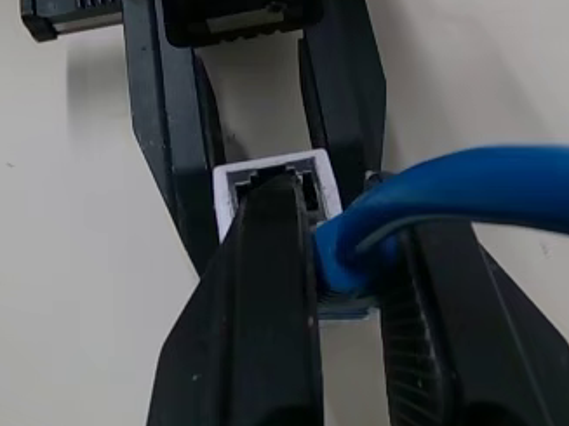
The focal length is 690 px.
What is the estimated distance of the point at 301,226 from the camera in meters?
0.081

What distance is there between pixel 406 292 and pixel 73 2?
11.7 centimetres

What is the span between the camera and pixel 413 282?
0.237 ft

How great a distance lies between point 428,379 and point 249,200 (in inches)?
1.28

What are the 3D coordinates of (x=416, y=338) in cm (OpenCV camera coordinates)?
(1.3, 1.2, 7.1)

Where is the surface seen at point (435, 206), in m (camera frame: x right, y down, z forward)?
(0.013, -0.001, 0.061)

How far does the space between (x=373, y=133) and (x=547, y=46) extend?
0.081m

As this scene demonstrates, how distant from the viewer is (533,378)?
6.5cm

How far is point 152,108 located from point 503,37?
10.4 centimetres

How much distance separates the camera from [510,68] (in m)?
0.179

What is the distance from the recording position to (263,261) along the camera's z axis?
0.076 m

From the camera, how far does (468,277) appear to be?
7.2 centimetres

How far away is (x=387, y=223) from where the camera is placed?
0.069 metres

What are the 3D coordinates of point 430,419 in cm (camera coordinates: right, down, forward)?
(1.3, 1.9, 6.6)

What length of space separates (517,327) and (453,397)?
0.43 inches

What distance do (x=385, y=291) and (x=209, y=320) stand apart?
0.021 metres

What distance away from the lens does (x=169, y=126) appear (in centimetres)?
12.8

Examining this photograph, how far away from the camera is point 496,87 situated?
0.176 m
